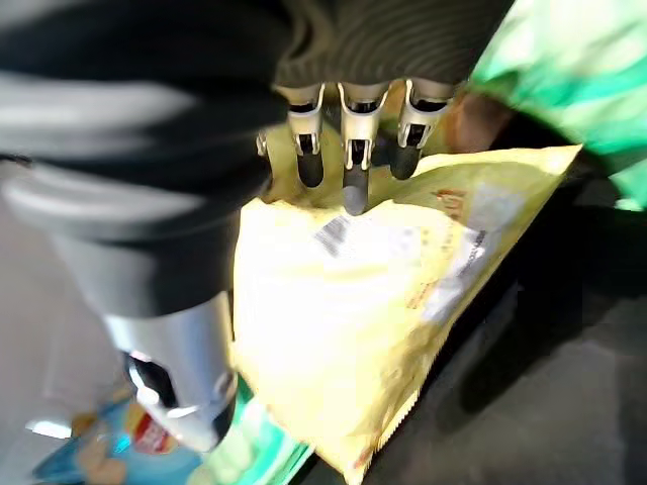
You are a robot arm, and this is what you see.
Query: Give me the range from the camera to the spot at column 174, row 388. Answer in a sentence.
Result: Relative to the camera, the spot at column 174, row 388 sits at a depth of 70 mm.
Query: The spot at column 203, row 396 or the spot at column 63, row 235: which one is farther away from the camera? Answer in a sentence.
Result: Looking at the spot at column 203, row 396 and the spot at column 63, row 235, the one further back is the spot at column 203, row 396.
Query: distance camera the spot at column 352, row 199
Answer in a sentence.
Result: The distance between the camera and the spot at column 352, row 199 comes out to 180 mm.
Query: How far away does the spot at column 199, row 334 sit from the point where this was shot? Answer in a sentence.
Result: The camera is separated from the spot at column 199, row 334 by 65 mm.
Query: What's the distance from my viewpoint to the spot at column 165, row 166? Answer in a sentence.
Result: The camera is separated from the spot at column 165, row 166 by 47 mm.
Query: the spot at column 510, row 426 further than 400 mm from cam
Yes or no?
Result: no
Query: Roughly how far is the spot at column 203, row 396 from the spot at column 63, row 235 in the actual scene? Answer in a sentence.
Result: Going straight from the spot at column 203, row 396 to the spot at column 63, row 235 covers 45 mm.
